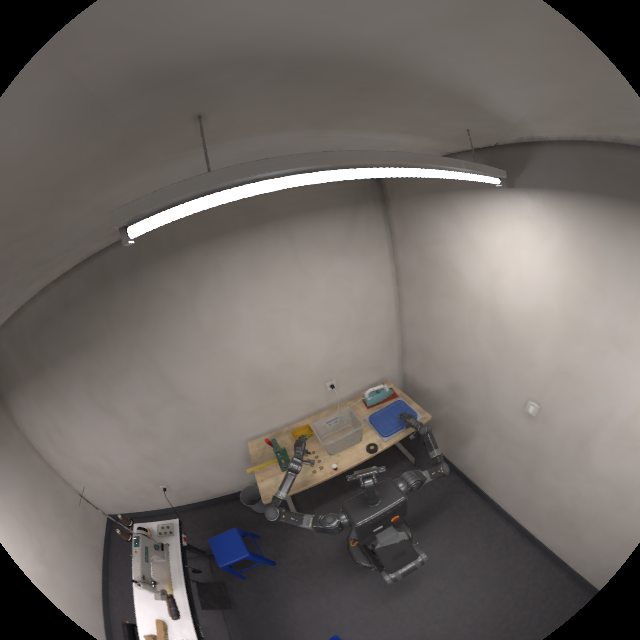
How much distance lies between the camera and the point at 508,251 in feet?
2.791

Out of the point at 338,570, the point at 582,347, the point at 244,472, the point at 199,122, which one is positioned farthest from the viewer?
the point at 244,472

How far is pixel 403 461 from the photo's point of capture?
6.678ft

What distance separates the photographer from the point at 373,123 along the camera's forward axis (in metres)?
0.520

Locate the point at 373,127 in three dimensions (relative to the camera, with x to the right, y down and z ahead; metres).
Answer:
(0.169, -0.609, 0.554)

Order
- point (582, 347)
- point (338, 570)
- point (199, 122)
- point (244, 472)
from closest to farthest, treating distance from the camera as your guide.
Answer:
1. point (199, 122)
2. point (582, 347)
3. point (338, 570)
4. point (244, 472)

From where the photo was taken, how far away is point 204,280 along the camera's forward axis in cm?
128.5

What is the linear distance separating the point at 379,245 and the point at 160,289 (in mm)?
1539

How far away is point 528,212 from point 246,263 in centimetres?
153.7

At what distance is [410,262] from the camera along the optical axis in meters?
1.592

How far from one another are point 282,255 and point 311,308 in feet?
1.369

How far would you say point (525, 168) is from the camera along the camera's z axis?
57.6 centimetres

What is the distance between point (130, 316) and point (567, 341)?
2391 millimetres

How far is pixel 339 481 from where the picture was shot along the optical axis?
200.2 cm

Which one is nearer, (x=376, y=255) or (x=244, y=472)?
(x=376, y=255)

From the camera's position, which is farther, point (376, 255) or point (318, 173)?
point (376, 255)

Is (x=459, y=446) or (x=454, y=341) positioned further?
(x=459, y=446)

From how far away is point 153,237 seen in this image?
1.077 metres

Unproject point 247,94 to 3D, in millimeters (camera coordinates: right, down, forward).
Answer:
(-132, -410, 271)

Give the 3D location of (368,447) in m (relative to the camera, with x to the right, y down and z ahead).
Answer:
(0.345, 0.906, 1.477)

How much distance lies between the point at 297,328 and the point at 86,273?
1.522 meters

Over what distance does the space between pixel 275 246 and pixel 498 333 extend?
142.9cm

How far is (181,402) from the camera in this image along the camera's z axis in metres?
1.440
